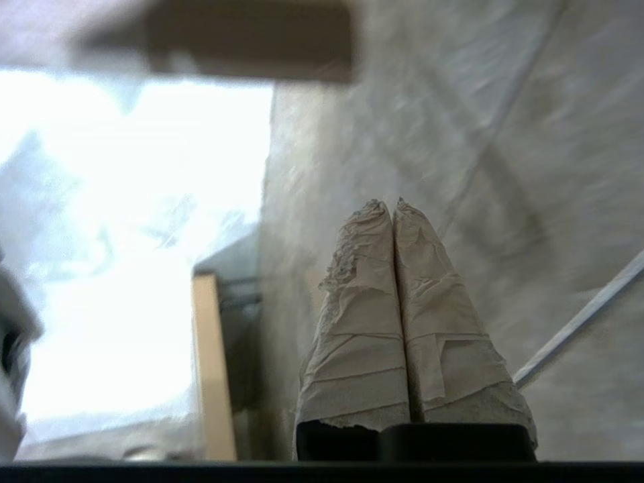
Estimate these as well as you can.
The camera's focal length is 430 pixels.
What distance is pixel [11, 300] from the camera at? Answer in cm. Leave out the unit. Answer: 80.3
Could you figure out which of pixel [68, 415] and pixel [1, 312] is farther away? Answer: pixel [68, 415]
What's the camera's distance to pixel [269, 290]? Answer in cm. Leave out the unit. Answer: 75.1
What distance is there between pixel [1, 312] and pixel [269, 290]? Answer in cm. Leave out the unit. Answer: 48.0
